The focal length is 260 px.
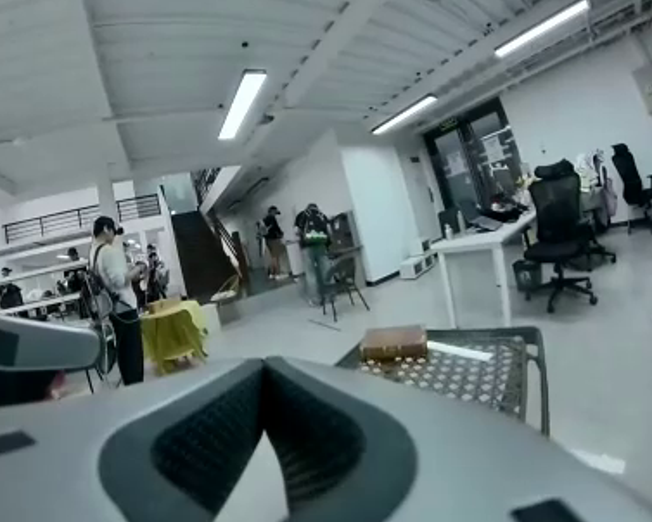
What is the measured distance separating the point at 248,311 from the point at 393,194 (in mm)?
3241

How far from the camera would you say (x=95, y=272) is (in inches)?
62.83

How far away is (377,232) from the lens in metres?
4.37

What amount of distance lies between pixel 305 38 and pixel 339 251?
309.7 centimetres

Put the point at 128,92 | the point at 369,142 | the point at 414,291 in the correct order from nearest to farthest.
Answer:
the point at 128,92, the point at 414,291, the point at 369,142

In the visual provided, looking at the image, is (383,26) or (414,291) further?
(414,291)

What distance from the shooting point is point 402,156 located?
4945 mm

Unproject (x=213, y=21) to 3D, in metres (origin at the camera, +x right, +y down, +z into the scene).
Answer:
(-0.751, -1.797, 1.346)

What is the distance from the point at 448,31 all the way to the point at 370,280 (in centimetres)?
352.9

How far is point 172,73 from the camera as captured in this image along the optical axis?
1.71 metres

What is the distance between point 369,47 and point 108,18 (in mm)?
2465

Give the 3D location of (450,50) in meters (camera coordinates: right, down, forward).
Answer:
(1.714, -2.533, 2.643)

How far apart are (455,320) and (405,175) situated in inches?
136.18

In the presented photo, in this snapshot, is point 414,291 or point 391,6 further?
point 414,291

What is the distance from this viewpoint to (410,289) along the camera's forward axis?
369.3 centimetres

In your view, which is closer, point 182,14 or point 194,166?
point 182,14

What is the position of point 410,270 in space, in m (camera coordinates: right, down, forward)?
(1.322, 0.158, 4.144)

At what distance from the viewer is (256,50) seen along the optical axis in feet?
6.08

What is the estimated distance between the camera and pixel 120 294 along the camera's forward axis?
1.69 metres

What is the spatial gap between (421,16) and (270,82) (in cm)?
171.1

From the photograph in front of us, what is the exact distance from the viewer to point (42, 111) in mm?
1243

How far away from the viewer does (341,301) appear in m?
3.89

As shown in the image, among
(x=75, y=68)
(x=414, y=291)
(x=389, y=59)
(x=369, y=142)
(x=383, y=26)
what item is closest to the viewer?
(x=75, y=68)
